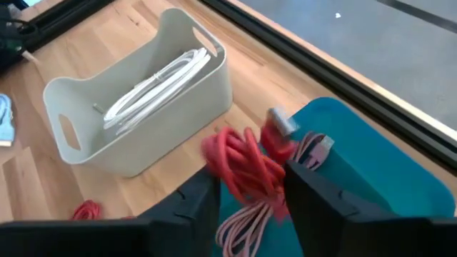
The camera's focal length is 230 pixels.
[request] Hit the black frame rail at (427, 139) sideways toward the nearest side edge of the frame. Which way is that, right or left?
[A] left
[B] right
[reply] B
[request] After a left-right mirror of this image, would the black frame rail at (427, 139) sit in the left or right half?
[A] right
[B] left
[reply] B
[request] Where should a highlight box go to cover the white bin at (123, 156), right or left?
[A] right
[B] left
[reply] B
